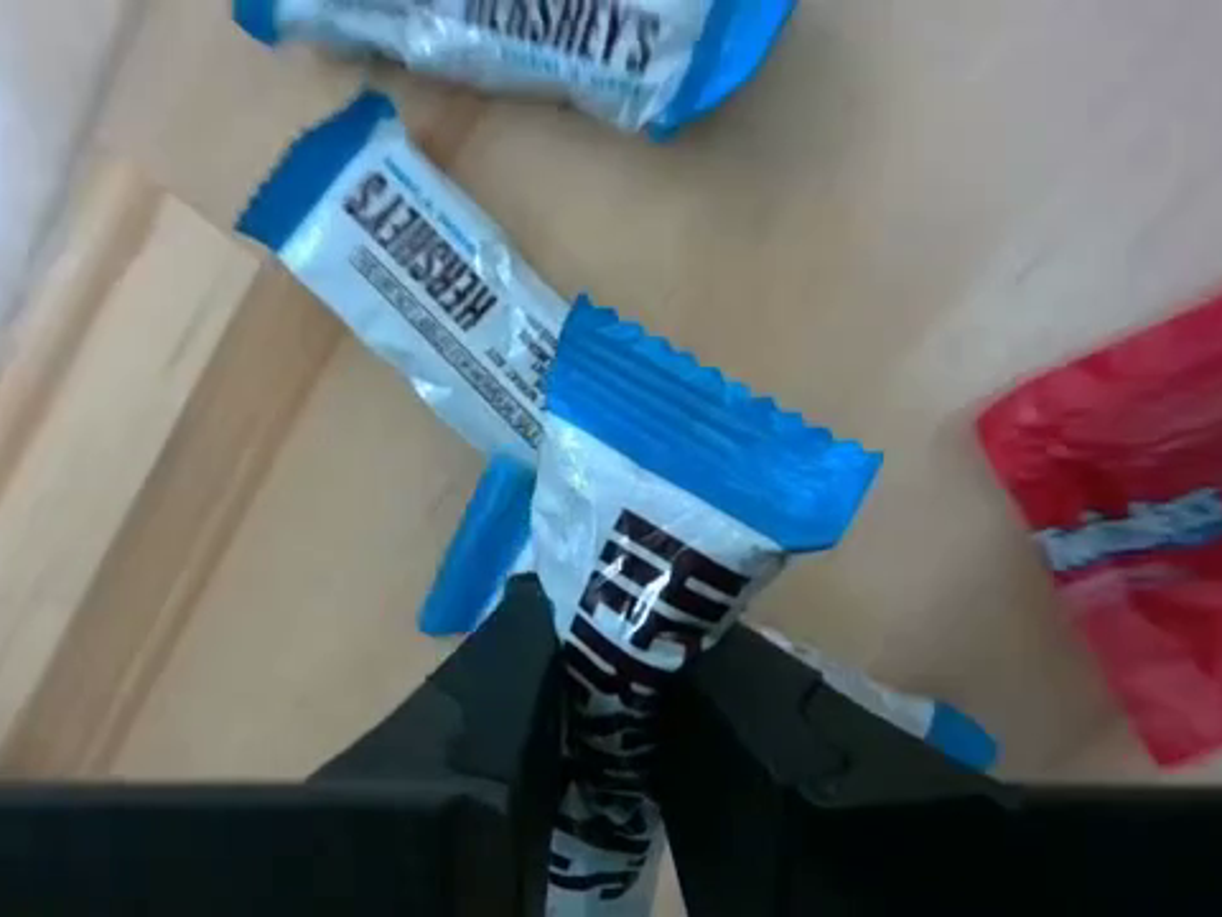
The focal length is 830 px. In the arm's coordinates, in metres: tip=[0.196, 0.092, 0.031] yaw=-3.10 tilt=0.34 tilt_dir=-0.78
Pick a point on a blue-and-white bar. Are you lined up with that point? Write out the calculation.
Blue-and-white bar: at (650, 579)
Where the gripper would land: (600, 610)
Gap right in the picture ≈ 0.009 m
Gap up in the picture ≈ 0.012 m
Picture right, in the arm's axes = (cos(yaw), sin(yaw)) = (cos(-3.10), sin(-3.10)) = (-0.999, -0.042)
Picture up, in the arm's axes = (-sin(yaw), cos(yaw)) = (0.042, -0.999)
Move = gap right · picture right + gap up · picture up = 0.009 · (-0.999, -0.042) + 0.012 · (0.042, -0.999) = (-0.008, -0.012) m
Target = tip + move = (0.196, 0.092) + (-0.008, -0.012) = (0.188, 0.080) m
Distance to move = √((-0.008)² + (-0.012)²) = 0.014 m
Lined up (within 0.02 m)? 0.014 < 0.02, so yes
